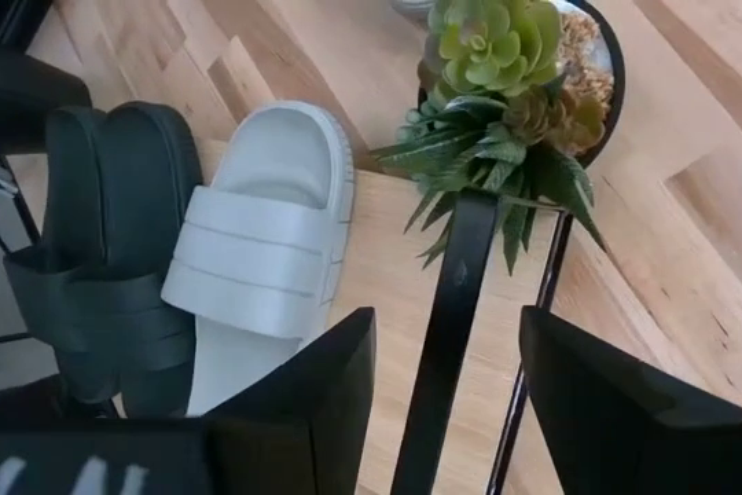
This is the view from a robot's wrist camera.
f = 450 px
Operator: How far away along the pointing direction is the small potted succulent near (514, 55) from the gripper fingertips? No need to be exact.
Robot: Estimated 12 centimeters.
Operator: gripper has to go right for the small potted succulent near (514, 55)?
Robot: Yep
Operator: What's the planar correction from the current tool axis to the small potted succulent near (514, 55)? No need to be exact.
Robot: Shift 4 centimeters to the right and 7 centimeters up.
